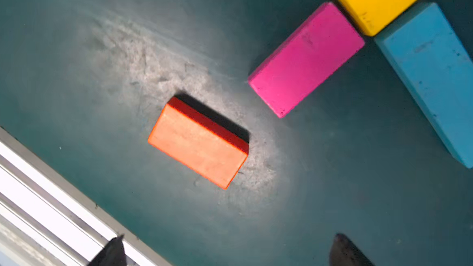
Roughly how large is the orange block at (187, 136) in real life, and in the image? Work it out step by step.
True span ≈ 5.9 cm
Edge pixels: (158, 118), (239, 168)
Span in the image = √((239 − 158)² + (168 − 118)²) = 95 px
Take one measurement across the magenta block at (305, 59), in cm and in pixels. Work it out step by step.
True span ≈ 3.1 cm
Edge pixels: (286, 39), (324, 80)
Span in the image = √((324 − 286)² + (80 − 39)²) = 56 px
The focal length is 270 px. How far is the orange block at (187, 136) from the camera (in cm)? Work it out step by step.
Distance = focal length × true span / span in the image = 270 × 5.9 / 95 = 16.8 cm
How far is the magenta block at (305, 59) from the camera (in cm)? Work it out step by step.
Distance = focal length × true span / span in the image = 270 × 3.1 / 56 = 14.9 cm
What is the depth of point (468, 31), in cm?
15.4
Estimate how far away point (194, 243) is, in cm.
21.4
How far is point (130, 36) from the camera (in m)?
0.174
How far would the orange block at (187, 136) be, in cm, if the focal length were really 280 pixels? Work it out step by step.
Distance = focal length × true span / span in the image = 280 × 5.9 / 95 = 17.4 cm
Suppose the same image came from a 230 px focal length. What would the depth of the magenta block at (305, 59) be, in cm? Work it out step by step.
Distance = focal length × true span / span in the image = 230 × 3.1 / 56 = 12.7 cm
